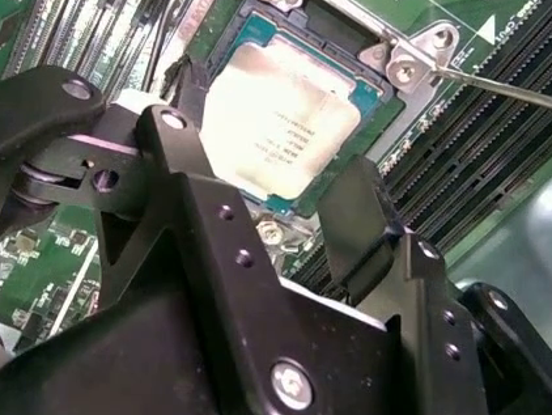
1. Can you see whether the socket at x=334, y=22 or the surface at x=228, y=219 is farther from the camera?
the socket at x=334, y=22
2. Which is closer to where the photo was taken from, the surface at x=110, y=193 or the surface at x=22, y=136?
the surface at x=22, y=136
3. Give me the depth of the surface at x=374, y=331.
3.7 inches
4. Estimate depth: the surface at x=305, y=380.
2.7 inches
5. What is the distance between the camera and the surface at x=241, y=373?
2.5 inches
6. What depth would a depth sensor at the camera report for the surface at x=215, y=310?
2.8 inches
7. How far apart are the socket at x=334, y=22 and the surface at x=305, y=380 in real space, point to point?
4.2 inches
